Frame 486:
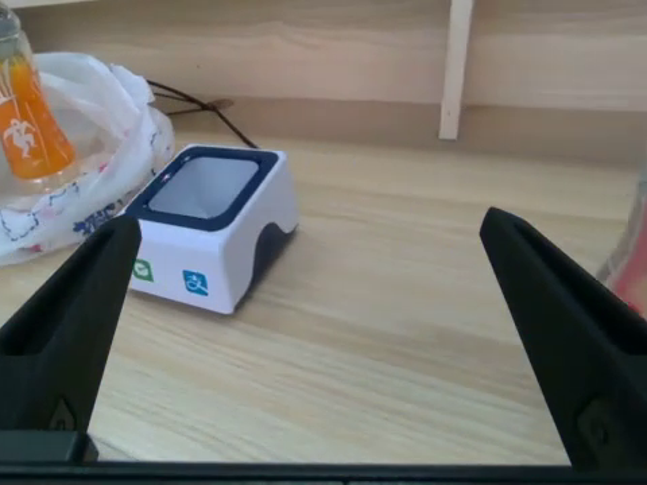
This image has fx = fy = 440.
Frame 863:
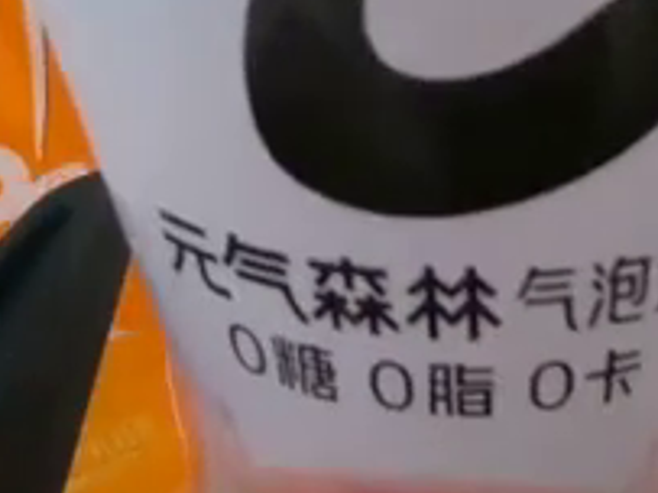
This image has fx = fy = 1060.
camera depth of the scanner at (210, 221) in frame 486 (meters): 0.282
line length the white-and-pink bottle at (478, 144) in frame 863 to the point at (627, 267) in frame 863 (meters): 0.013
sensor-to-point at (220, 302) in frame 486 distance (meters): 0.287
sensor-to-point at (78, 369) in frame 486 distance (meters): 0.080
